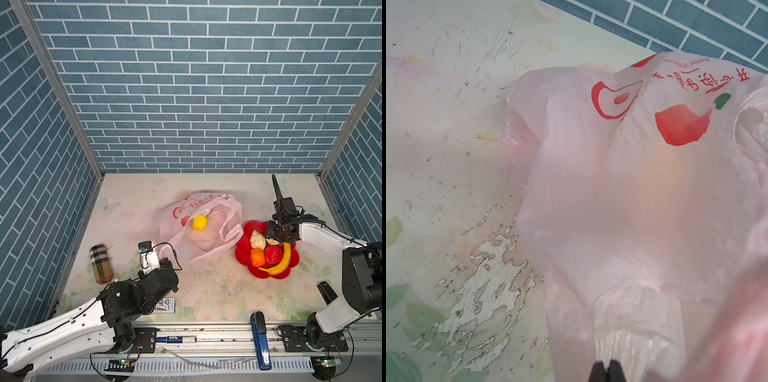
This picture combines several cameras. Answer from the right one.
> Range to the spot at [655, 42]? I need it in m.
Roughly 0.591 metres from the viewpoint.
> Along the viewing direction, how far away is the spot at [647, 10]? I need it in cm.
Depth: 55.1 centimetres.
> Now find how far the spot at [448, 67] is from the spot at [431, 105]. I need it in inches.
~2.7 inches
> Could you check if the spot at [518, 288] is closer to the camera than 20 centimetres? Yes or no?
no
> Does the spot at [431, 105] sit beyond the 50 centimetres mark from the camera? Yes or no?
no
